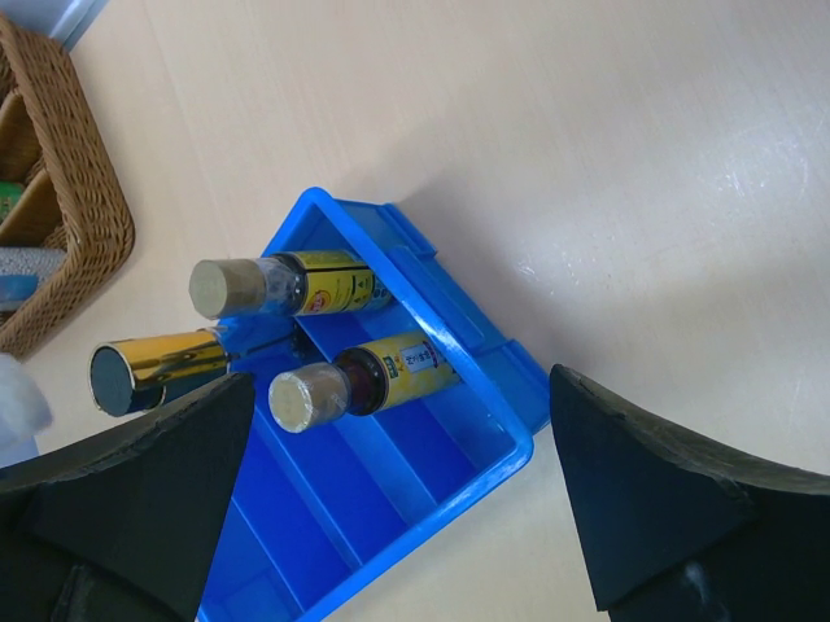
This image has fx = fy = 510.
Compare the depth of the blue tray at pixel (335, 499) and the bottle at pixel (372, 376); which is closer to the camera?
bottle
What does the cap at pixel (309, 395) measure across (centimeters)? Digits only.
2.6
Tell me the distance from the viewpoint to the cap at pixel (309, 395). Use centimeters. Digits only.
22.3
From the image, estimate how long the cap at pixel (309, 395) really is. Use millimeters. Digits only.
36
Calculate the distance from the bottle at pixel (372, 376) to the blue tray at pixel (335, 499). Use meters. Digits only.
0.151
